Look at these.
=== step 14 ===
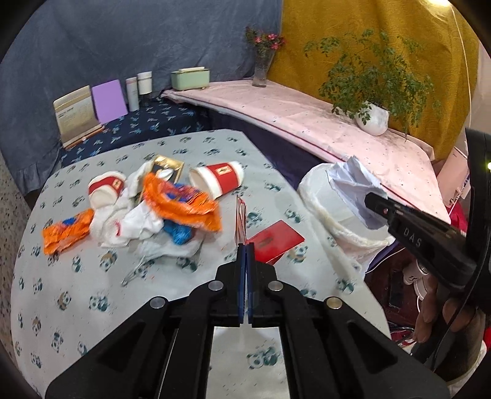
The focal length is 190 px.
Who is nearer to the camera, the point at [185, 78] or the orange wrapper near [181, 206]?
the orange wrapper near [181, 206]
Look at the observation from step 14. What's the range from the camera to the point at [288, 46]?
roughly 90.4 cm
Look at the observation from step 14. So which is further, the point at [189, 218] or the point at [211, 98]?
the point at [211, 98]
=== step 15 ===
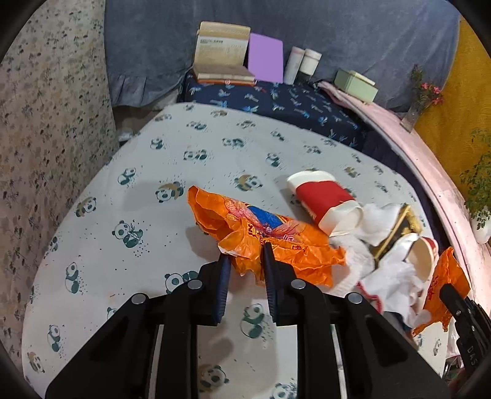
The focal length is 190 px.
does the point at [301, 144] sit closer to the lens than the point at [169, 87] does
yes
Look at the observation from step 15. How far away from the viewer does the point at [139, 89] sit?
roughly 54.3 cm
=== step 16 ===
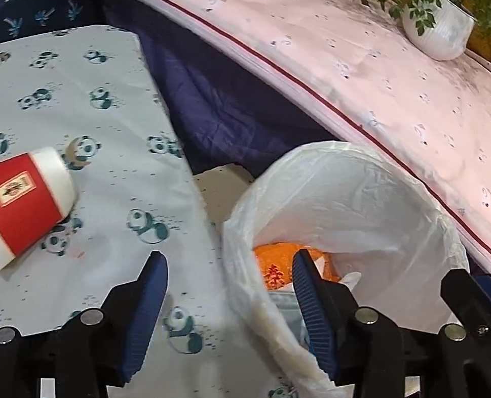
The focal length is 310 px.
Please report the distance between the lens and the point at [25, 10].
roughly 43.8 cm
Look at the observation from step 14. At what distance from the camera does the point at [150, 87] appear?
roughly 81.6 cm
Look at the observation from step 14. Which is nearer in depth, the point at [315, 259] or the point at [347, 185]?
the point at [347, 185]
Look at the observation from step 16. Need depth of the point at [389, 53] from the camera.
roughly 45.5 cm
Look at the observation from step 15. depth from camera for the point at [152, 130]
roughly 29.3 cm
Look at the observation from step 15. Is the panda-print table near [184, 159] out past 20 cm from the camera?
yes
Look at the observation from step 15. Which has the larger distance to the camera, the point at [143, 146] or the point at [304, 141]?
the point at [304, 141]
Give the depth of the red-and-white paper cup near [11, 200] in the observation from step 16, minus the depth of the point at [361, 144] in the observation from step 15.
-55.2 cm
